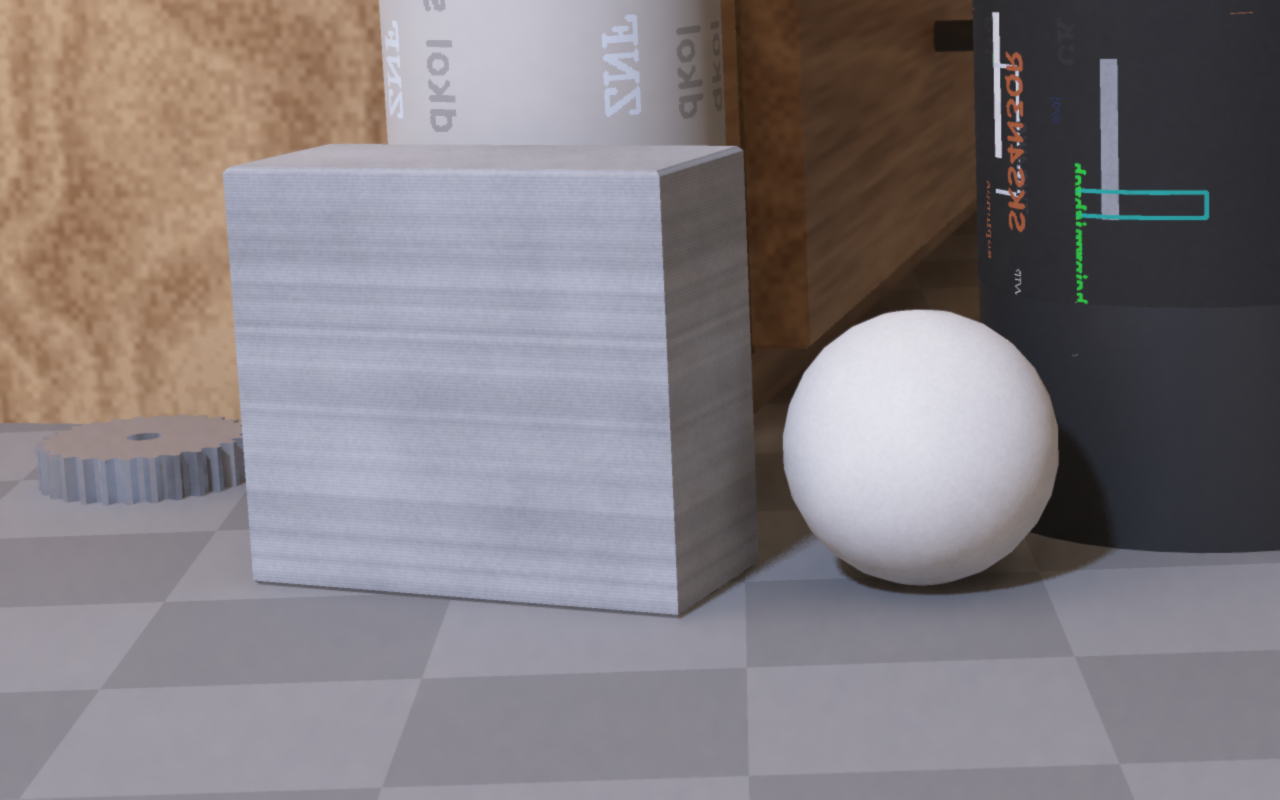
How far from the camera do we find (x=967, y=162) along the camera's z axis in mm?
758

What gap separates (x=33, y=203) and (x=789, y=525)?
19.6cm

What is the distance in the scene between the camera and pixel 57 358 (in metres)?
0.589

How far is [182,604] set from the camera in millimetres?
444

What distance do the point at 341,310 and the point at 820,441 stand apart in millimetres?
78

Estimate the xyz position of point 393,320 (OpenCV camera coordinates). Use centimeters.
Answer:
(-3.8, -1.2, 43.3)

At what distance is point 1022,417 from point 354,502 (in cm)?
10.6

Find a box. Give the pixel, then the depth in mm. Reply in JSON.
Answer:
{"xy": [497, 372], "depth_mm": 427}

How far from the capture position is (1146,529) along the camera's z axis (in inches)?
17.68

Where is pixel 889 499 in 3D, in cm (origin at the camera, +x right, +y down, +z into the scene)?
(3.7, 1.5, 41.5)

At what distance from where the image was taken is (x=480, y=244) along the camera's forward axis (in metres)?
0.424

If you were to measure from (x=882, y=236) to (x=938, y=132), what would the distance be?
0.269 feet

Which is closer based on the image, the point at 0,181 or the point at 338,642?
the point at 338,642

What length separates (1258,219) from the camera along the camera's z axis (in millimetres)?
435

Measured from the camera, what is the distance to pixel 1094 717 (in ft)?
1.207

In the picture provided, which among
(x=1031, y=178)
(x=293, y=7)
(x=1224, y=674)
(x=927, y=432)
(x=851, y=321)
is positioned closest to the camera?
(x=1224, y=674)

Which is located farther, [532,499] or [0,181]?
[0,181]

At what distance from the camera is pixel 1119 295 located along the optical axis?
443 mm
